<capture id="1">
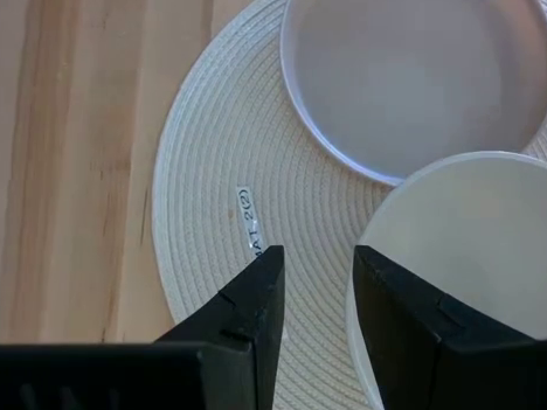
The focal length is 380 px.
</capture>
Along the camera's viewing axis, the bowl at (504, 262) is 9.4 in out.
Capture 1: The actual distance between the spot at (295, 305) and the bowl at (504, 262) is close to 5.5 in.
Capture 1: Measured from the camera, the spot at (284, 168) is 9.8 in away.
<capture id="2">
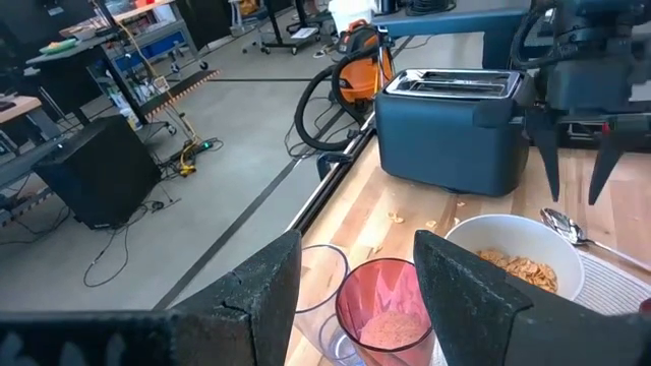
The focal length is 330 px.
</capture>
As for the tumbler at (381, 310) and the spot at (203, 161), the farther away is the spot at (203, 161).
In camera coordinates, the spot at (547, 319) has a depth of 2.1 in.
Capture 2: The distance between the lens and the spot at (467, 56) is 125.3 in.
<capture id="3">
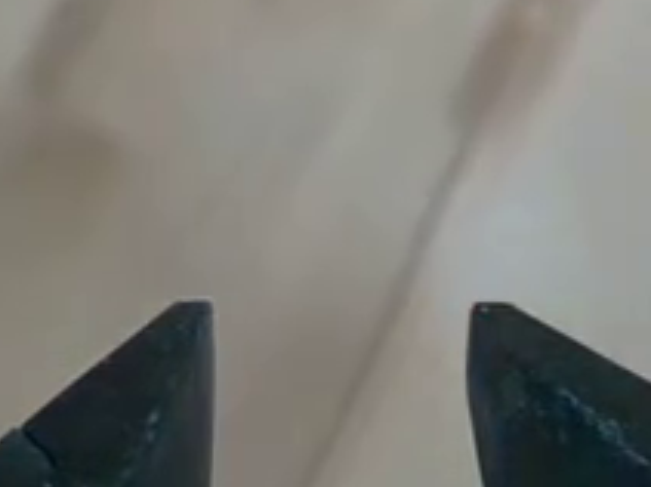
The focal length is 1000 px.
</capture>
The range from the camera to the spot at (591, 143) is 11.0 in.
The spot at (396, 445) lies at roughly 10.9 in from the camera.
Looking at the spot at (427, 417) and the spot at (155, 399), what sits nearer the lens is the spot at (155, 399).
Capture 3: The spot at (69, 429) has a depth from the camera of 2.9 in.
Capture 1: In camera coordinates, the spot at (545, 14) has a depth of 10.2 in.
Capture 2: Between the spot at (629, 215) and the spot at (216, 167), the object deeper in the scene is the spot at (216, 167).
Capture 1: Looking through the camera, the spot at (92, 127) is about 9.9 in away.
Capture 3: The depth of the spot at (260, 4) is 10.7 in.
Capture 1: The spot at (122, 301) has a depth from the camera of 9.3 in.
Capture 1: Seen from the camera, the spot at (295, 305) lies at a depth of 9.3 in.
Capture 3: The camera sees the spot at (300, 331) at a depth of 10.8 in.
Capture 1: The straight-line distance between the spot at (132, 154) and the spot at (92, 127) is 1.3 in.
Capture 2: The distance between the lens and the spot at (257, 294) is 2.5 in.
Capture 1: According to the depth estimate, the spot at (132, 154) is 9.8 in from the camera.
